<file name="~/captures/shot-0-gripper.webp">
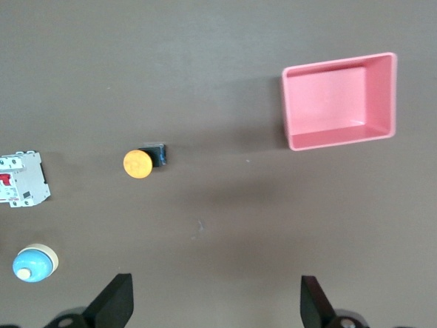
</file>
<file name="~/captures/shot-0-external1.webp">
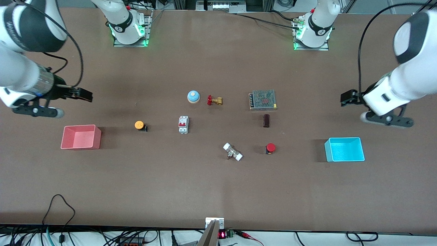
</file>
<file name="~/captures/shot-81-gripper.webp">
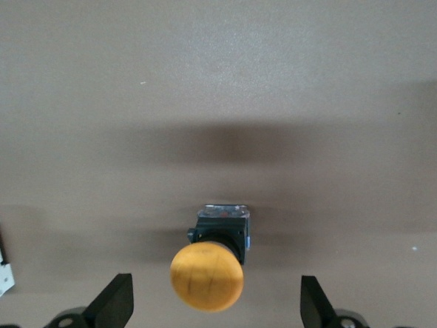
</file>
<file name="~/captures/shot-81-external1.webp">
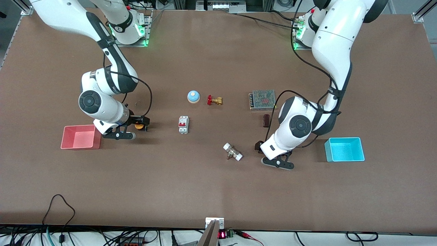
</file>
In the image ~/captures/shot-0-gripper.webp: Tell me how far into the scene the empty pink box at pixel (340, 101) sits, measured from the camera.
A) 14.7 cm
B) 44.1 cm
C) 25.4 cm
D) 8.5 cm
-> B)
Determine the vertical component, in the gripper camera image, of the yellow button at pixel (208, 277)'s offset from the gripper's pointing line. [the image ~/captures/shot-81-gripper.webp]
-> 1.2 cm up
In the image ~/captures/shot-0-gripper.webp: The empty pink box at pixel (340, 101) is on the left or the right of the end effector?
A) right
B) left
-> A)
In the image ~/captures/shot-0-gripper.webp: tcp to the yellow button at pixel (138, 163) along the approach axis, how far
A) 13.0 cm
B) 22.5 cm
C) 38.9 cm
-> B)
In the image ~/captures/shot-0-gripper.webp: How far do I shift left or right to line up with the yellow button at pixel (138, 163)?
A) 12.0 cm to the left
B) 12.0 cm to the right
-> A)
